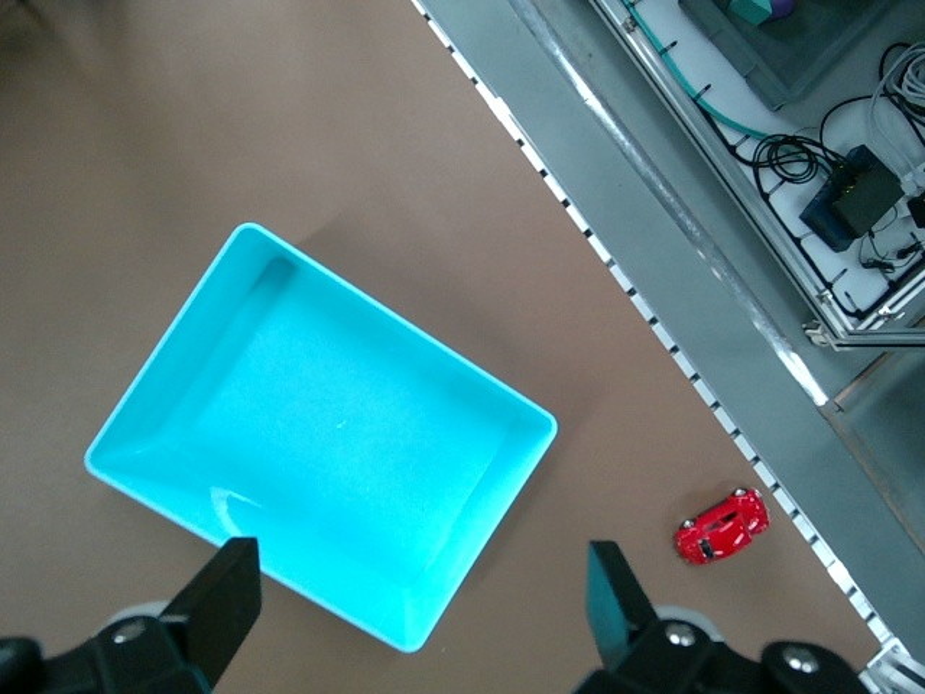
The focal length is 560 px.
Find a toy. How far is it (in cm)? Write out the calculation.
Position in the image: (721, 525)
Edge pixels: (680, 556), (764, 505)
Span in pixels = √((764 − 680)² + (556 − 505)²) = 98 px
Actual span ≈ 10.6 cm
Depth = focal length × actual span ÷ span in pixels = 560 × 10.6 ÷ 98 = 60.6 cm
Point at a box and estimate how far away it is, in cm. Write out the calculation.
Position in the image: (146, 391)
Edge pixels: (160, 340), (483, 546)
Span in pixels = √((483 − 160)² + (546 − 340)²) = 383 px
Actual span ≈ 32.2 cm
Depth = focal length × actual span ÷ span in pixels = 560 × 32.2 ÷ 383 = 47.1 cm
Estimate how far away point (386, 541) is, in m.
0.57
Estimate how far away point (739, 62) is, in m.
1.28
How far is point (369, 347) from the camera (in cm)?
56.6
